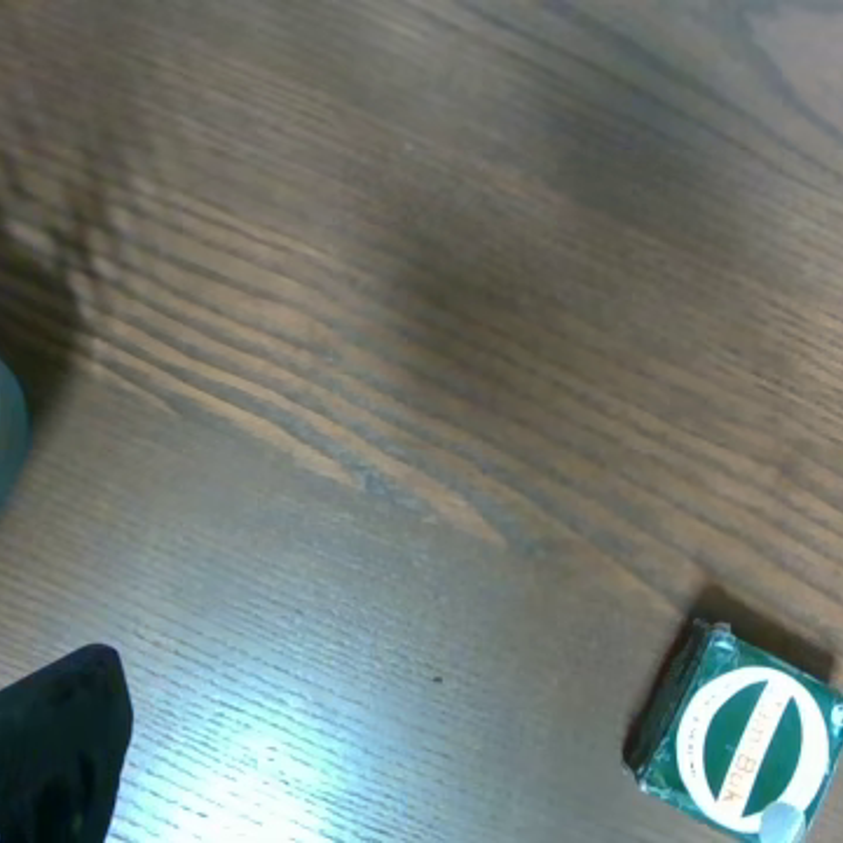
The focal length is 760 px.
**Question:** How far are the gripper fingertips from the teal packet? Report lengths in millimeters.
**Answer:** 209

